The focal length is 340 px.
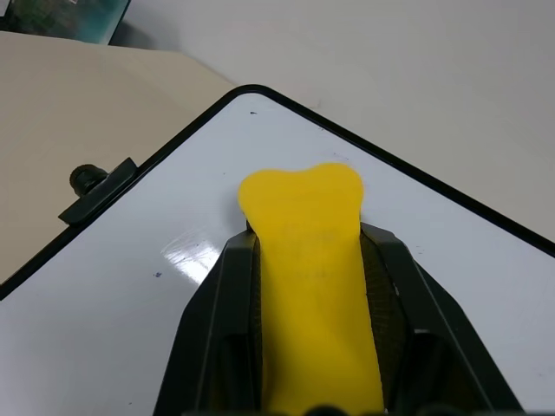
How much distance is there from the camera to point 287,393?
0.081 m

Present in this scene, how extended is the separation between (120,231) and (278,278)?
0.210ft

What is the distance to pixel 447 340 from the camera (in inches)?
2.39

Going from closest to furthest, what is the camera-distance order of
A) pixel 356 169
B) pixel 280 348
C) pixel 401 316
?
pixel 401 316 → pixel 280 348 → pixel 356 169

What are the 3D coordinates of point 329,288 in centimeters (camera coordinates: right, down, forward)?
(1.5, 2.2, 9.1)

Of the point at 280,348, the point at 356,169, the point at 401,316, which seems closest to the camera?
the point at 401,316

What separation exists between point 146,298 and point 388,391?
0.077 metres

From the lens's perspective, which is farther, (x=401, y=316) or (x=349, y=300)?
(x=349, y=300)

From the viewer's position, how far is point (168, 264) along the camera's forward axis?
0.115 meters

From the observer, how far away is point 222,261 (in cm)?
8.0

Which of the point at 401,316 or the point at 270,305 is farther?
the point at 270,305

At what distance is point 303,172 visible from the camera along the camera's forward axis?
0.103 metres

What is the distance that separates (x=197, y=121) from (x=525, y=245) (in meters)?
0.131

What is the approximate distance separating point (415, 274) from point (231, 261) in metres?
0.040

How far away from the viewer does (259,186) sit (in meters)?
0.102

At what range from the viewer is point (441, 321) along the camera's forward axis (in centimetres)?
6.3

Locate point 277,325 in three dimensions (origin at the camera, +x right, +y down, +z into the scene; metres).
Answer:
(0.001, 0.031, 0.088)

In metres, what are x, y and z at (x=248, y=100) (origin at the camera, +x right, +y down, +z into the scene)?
(-0.011, -0.047, 0.149)

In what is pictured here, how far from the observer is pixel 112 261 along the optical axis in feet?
0.381

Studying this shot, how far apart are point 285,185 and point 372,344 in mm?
49

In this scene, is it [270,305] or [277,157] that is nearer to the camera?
[270,305]

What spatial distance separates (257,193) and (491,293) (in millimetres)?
80

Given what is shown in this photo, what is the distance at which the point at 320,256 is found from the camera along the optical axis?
0.094m
